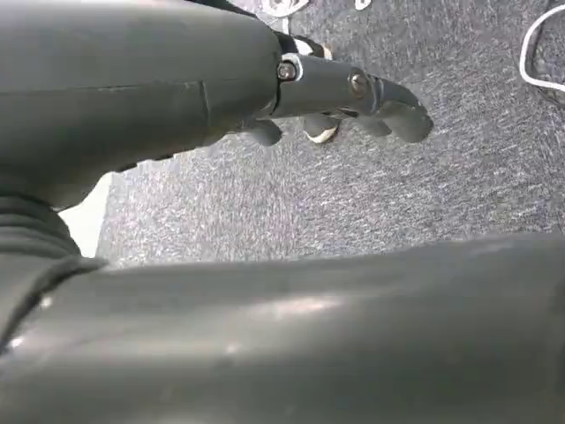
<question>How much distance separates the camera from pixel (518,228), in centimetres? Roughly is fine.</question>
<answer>33 cm.</answer>
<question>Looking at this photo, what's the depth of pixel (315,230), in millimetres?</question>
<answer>471 mm.</answer>
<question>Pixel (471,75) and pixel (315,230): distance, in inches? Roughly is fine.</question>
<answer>10 in.</answer>
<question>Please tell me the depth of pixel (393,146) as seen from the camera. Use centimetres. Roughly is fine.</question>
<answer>43 cm.</answer>
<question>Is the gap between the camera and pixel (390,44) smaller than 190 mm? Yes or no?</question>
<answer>No.</answer>
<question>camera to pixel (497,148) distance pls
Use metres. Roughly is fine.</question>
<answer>0.35 m.</answer>
